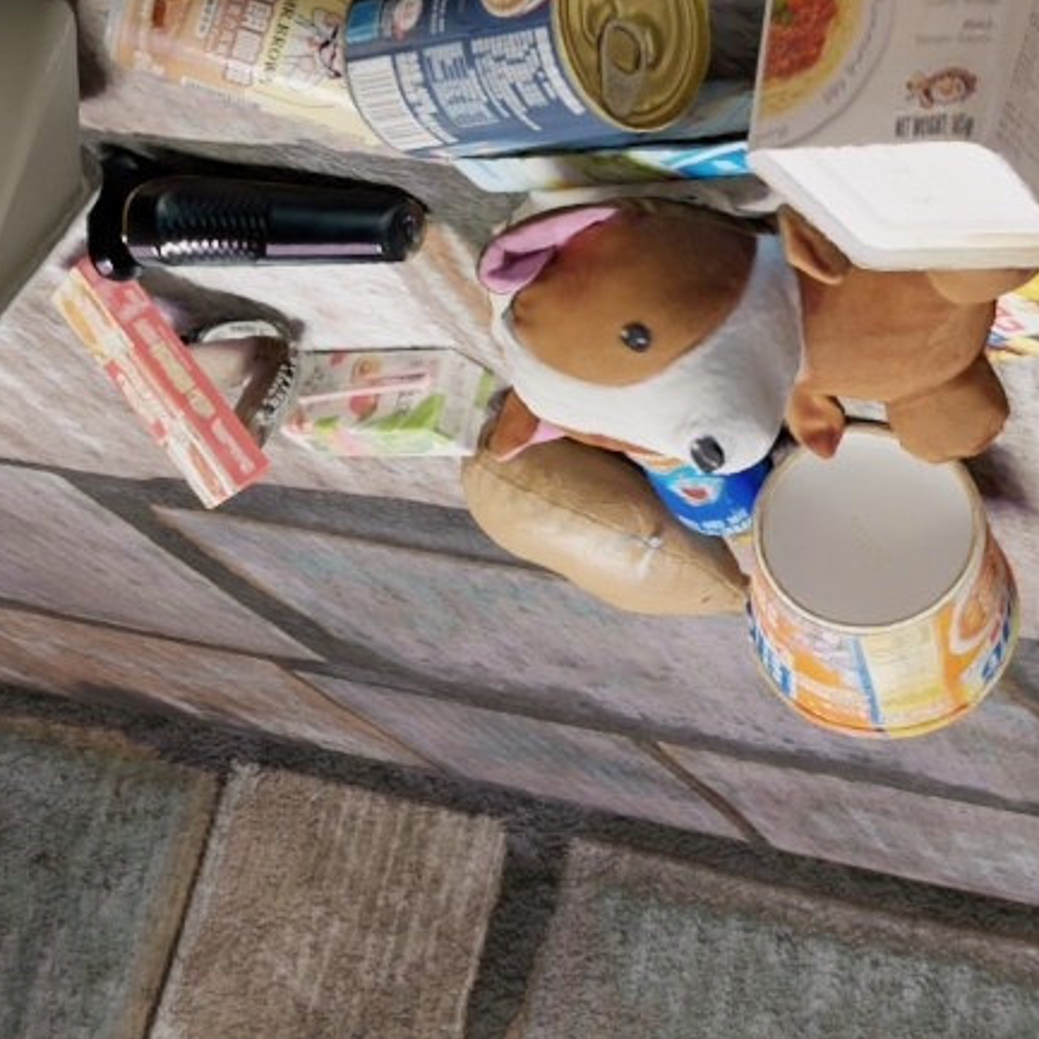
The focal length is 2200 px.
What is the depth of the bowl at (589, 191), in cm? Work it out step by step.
Opposite edges: (492, 243), (744, 212)
True size parallel to the image plane ≈ 10.3 cm
Size in the image = √((744 - 492)² + (243 - 212)²) = 254 px
Depth = focal length · true size / size in the image = 2200 · 10.3 / 254 = 89.2 cm
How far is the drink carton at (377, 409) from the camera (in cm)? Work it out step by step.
Opposite edges: (290, 397), (494, 397)
True size parallel to the image plane ≈ 11.7 cm
Size in the image = 494 - 290 = 204 px
Depth = focal length · true size / size in the image = 2200 · 11.7 / 204 = 126.2 cm
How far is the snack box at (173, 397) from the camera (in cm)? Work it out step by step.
Opposite edges: (75, 261), (243, 490)
True size parallel to the image plane ≈ 15.8 cm
Size in the image = √((243 - 75)² + (490 - 261)²) = 284 px
Depth = focal length · true size / size in the image = 2200 · 15.8 / 284 = 122.4 cm
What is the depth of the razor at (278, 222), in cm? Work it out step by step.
Opposite edges: (89, 209), (413, 252)
True size parallel to the image plane ≈ 15.5 cm
Size in the image = √((413 - 89)² + (252 - 209)²) = 327 px
Depth = focal length · true size / size in the image = 2200 · 15.5 / 327 = 104.3 cm
